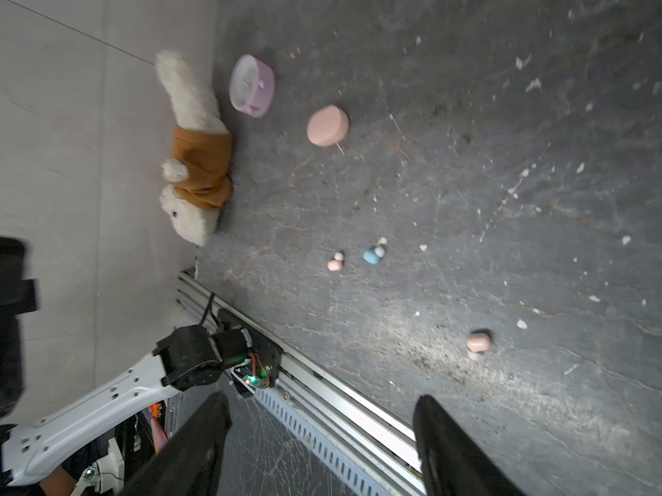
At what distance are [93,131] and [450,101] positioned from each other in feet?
2.12

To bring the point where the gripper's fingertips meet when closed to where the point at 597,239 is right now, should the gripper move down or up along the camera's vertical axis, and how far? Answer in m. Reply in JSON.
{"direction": "up", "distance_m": 0.057}

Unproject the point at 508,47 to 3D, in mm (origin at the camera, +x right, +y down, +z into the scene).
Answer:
(166, -176, 267)

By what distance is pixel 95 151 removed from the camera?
0.55m

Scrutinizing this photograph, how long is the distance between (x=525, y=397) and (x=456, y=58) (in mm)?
320

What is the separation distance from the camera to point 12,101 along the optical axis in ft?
1.48

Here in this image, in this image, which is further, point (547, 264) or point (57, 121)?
point (57, 121)

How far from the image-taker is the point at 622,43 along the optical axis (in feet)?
0.73

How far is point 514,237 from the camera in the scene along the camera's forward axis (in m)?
0.27

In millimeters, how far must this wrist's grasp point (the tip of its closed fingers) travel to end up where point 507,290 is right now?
247

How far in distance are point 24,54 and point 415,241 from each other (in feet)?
2.27

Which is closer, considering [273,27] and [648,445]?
[648,445]

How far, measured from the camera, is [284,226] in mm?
465

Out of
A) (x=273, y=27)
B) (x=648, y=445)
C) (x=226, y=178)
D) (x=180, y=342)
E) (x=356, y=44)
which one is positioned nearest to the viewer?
(x=648, y=445)

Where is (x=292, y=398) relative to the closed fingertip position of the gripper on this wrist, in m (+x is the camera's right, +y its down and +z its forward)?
(-0.061, 0.183, 0.363)

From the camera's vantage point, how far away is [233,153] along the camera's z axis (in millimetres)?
557

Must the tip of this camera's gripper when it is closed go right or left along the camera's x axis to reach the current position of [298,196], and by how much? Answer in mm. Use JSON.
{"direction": "left", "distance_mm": 49}

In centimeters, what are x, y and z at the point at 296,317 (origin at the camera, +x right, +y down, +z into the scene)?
(-5.7, 10.6, 45.0)

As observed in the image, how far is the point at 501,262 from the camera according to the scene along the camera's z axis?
0.895 ft

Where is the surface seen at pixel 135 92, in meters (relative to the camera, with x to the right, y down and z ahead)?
(-0.414, -0.309, 0.575)

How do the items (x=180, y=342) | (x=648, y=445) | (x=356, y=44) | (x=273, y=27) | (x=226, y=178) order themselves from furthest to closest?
(x=226, y=178) > (x=273, y=27) > (x=180, y=342) > (x=356, y=44) > (x=648, y=445)

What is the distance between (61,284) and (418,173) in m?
0.70

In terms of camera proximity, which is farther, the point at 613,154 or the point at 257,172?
the point at 257,172

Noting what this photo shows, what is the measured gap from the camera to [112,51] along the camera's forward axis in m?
0.54

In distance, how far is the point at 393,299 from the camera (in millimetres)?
344

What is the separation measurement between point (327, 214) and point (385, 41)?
215mm

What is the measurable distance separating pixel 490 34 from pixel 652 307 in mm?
258
